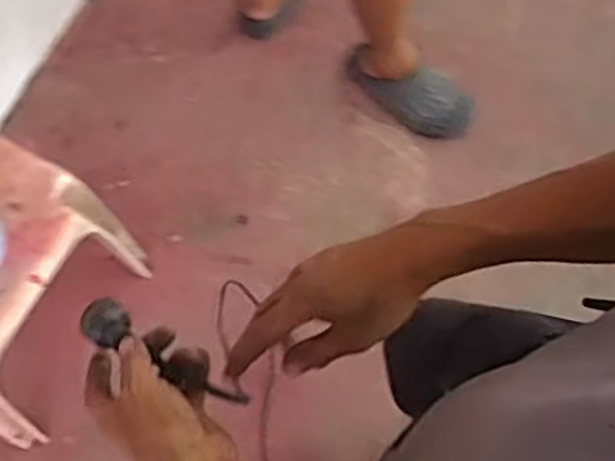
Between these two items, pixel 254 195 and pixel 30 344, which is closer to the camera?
pixel 30 344

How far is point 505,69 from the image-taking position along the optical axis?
1811 millimetres

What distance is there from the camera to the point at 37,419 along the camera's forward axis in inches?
57.11

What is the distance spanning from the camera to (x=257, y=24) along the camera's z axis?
178.6 cm

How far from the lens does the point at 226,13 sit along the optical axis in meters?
1.767

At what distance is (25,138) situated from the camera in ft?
5.479

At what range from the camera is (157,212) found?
5.359 feet

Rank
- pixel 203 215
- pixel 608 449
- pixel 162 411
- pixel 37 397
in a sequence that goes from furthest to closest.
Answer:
1. pixel 203 215
2. pixel 37 397
3. pixel 162 411
4. pixel 608 449

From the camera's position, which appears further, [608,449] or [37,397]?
[37,397]

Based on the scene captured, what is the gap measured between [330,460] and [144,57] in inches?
36.55

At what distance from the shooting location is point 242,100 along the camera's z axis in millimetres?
1744

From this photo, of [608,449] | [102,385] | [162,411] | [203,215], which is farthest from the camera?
[203,215]

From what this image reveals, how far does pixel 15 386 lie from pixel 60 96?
0.623 m

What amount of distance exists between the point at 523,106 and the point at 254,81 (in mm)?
571

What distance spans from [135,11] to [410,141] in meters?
0.702

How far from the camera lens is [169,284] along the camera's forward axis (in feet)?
5.179

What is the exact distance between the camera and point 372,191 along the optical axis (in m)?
1.691

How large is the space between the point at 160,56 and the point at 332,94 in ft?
1.280

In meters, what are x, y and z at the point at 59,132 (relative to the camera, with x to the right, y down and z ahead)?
(-0.522, -0.205, 1.675)

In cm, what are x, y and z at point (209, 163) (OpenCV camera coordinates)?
(-20.5, -13.9, 168.7)

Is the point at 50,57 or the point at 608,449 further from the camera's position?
the point at 50,57

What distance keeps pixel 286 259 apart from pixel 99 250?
14.51 inches

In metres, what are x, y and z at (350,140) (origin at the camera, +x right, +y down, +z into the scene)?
(0.088, -0.190, 1.728)
